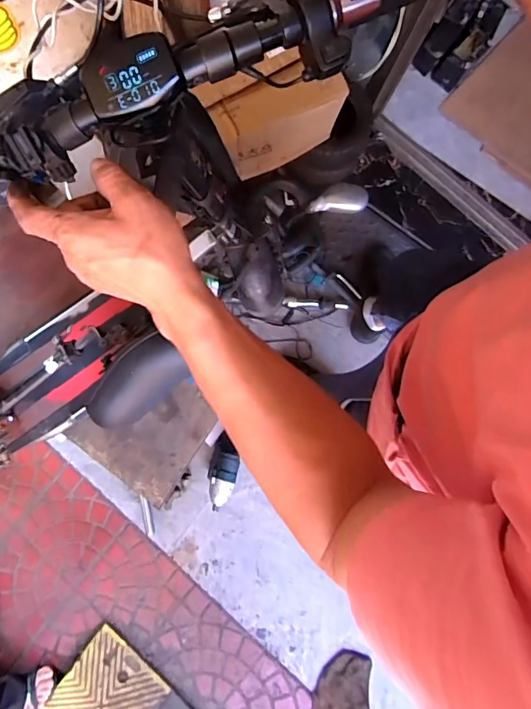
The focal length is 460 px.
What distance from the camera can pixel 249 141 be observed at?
1.05 m

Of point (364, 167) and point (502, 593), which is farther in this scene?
point (364, 167)

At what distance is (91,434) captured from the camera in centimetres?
103.4

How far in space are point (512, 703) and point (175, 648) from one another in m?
1.42

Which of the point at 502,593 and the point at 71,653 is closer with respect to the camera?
the point at 502,593

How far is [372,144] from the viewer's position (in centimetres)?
140.9

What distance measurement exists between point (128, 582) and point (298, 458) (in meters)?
1.26

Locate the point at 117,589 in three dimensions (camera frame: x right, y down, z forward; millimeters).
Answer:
(-438, 647, 1408)

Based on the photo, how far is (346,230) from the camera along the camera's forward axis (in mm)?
1413

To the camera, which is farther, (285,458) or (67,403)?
(67,403)

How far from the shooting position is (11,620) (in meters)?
1.39

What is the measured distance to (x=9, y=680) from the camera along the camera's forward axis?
4.422 ft

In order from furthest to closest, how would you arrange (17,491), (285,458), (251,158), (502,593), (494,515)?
(17,491) > (251,158) > (285,458) > (494,515) > (502,593)

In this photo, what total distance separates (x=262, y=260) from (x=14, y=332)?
607 mm

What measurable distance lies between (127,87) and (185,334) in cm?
20.7

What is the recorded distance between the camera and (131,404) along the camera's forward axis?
80.5cm

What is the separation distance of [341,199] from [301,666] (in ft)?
4.30

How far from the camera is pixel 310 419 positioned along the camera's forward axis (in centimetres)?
36.4

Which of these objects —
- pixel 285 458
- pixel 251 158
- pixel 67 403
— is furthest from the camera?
pixel 251 158

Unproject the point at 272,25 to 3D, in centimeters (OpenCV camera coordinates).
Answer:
(0.5, -27.3, 33.9)

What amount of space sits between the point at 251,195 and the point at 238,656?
4.269 feet

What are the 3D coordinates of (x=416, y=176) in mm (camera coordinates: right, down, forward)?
(469, -580, 1435)

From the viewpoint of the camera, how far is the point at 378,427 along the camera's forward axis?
53.1 centimetres
